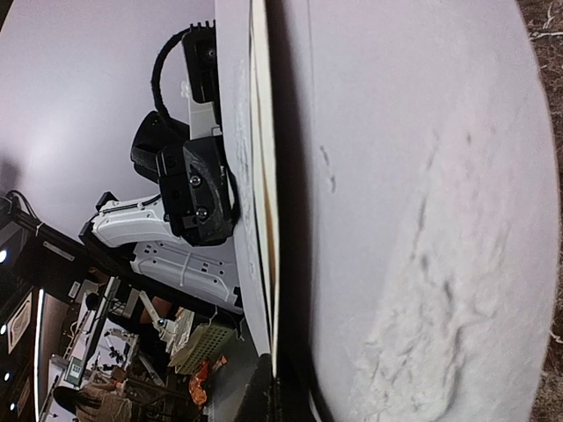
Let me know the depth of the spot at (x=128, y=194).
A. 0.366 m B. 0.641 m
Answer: B
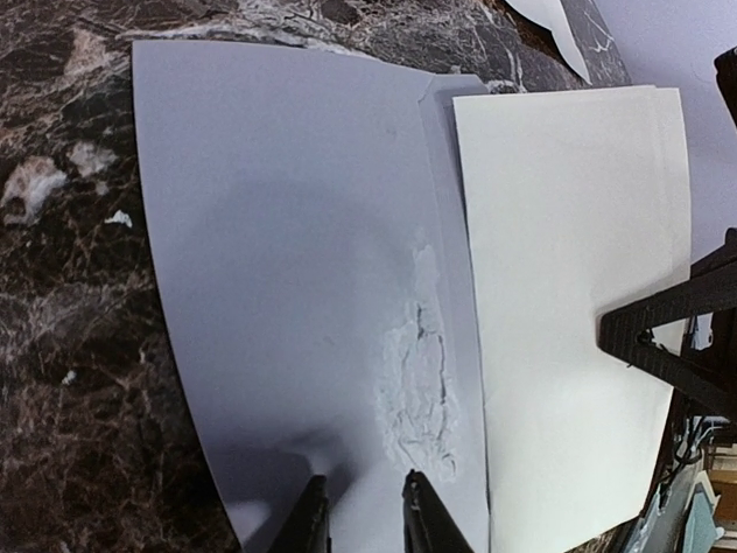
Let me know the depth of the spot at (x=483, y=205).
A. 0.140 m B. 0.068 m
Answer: A
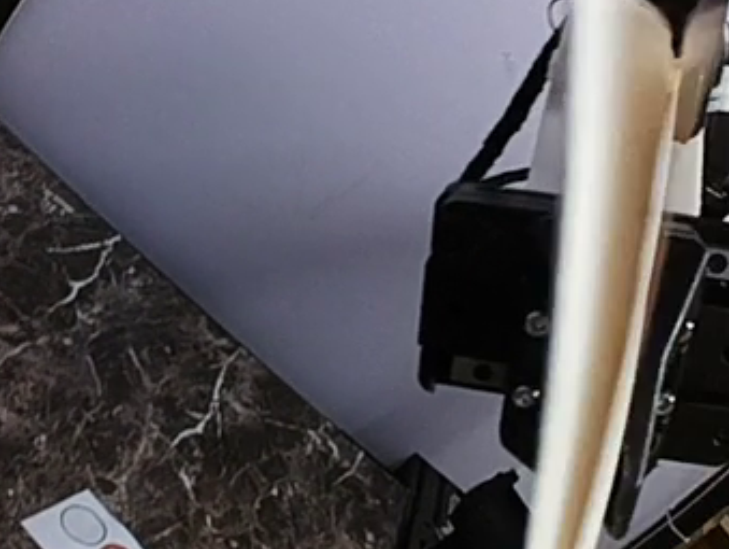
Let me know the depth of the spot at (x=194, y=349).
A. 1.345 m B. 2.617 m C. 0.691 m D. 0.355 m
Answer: C
